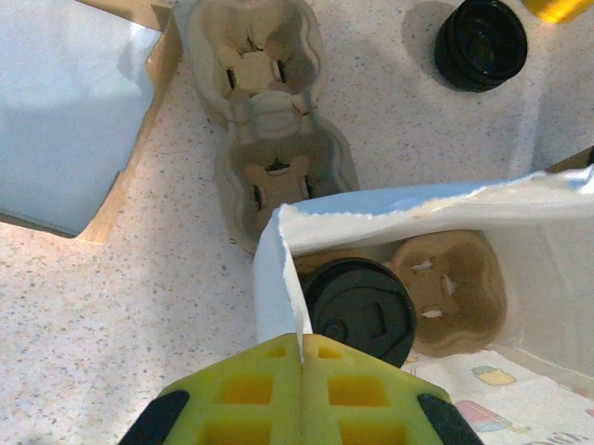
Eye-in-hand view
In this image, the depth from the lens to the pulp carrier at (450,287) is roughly 32.7 cm.
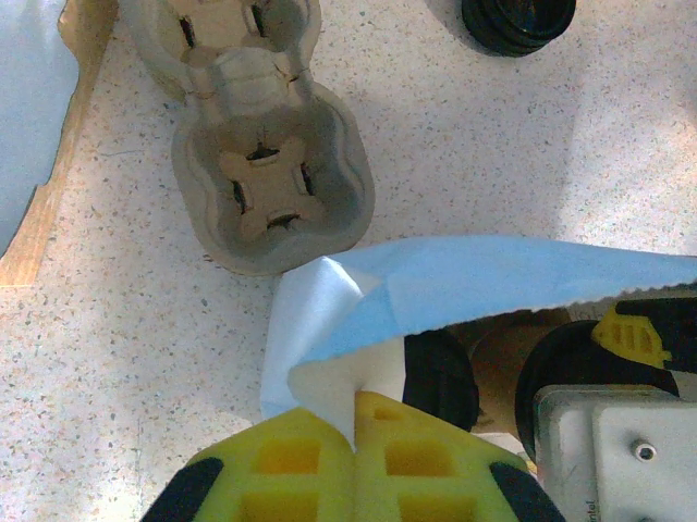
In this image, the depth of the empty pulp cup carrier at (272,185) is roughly 27.5 cm.
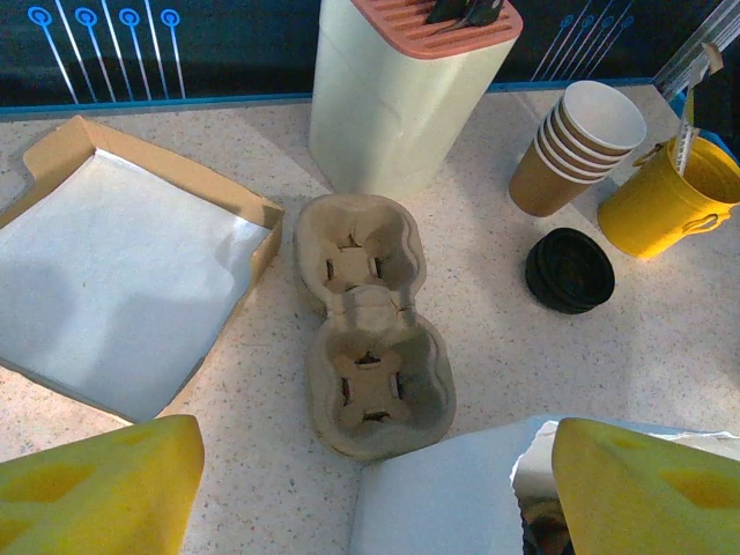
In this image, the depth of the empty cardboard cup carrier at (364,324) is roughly 34.2 cm.
